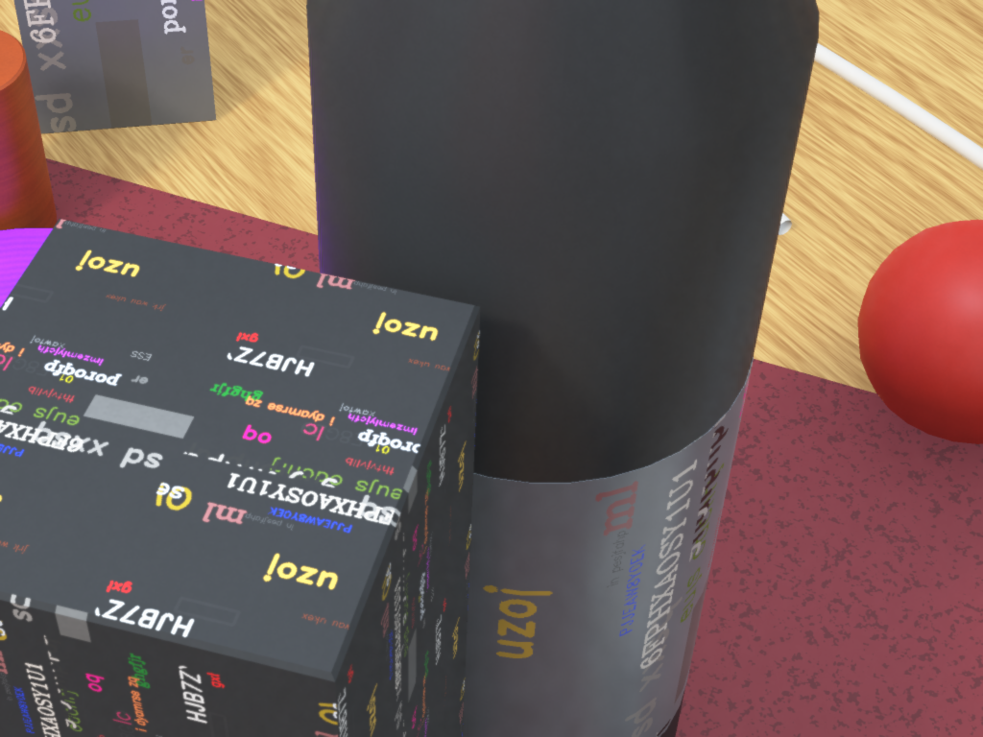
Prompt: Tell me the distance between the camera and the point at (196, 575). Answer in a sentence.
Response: From the look of it, the point at (196, 575) is 9.6 inches from the camera.

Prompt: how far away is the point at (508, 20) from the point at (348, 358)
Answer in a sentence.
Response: The point at (348, 358) and the point at (508, 20) are 2.3 inches apart.

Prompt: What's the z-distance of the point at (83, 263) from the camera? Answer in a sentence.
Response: The camera sees the point at (83, 263) at a depth of 11.3 inches.

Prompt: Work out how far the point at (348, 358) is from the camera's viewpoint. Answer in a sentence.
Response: The camera's distance to the point at (348, 358) comes out to 10.8 inches.

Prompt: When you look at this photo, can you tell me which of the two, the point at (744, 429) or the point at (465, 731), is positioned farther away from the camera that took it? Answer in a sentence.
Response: Comparing how far the point at (744, 429) and the point at (465, 731) are from the camera, the farther is the point at (744, 429).

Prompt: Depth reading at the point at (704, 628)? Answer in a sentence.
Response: The point at (704, 628) has a depth from the camera of 19.4 inches.

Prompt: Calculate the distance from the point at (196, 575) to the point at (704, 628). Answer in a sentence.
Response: Measured in 3D, the distance from the point at (196, 575) to the point at (704, 628) is 10.7 inches.

